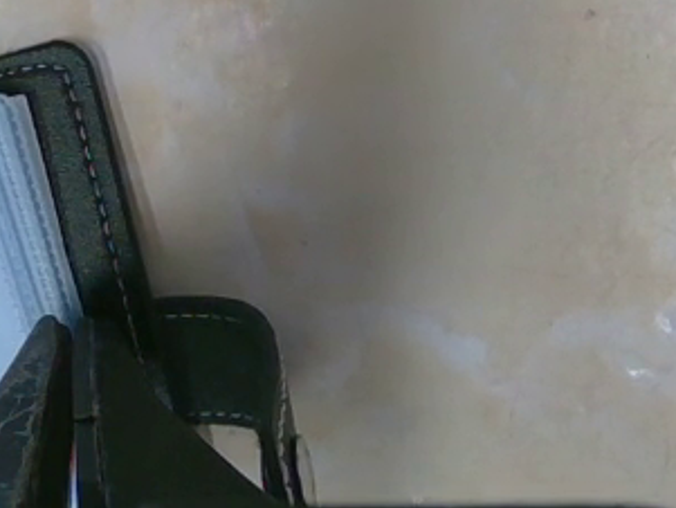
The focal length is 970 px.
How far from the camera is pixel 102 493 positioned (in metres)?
0.081

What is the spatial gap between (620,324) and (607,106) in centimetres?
3.0

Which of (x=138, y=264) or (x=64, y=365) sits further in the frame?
(x=138, y=264)

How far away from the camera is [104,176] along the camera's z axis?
0.141 metres

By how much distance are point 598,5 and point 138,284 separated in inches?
2.87

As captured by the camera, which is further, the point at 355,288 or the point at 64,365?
the point at 355,288

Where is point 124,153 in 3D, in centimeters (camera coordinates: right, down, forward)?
(-3.2, -1.5, 14.3)

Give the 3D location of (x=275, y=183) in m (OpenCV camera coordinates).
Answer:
(-0.009, -0.010, 0.141)

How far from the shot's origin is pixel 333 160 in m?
0.139

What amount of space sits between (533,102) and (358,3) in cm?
2.6

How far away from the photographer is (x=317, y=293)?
0.146 metres

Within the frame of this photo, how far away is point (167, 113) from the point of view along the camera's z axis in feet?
0.459

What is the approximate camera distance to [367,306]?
146 mm

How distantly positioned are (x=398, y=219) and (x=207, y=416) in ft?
0.138

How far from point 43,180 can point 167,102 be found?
0.023m

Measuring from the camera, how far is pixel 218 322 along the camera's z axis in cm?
14.7

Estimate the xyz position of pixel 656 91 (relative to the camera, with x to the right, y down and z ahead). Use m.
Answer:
(0.038, -0.020, 0.131)

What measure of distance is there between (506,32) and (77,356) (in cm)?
6.9

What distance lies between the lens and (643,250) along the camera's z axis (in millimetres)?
138

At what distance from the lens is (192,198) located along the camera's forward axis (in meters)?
0.144
